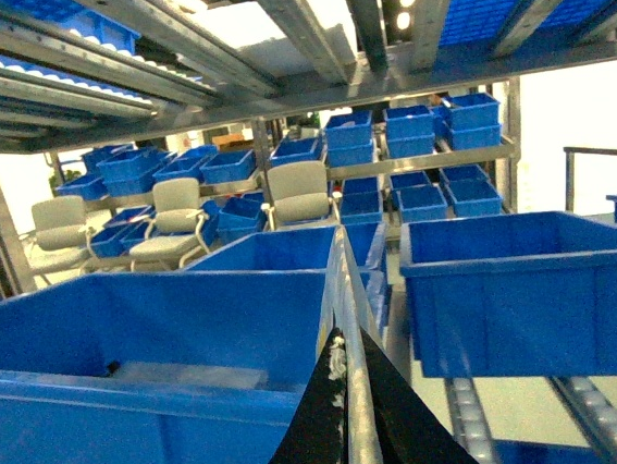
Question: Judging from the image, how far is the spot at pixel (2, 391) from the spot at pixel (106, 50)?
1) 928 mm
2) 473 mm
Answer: 2

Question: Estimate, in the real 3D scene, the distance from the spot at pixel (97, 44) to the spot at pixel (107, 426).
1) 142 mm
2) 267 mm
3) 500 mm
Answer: 3

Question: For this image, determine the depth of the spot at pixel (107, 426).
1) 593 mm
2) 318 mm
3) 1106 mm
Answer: 2

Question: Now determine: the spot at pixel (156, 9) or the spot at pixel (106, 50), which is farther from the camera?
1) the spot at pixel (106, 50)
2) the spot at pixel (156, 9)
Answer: 1

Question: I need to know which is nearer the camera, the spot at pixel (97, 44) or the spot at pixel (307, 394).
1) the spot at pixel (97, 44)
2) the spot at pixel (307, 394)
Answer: 2

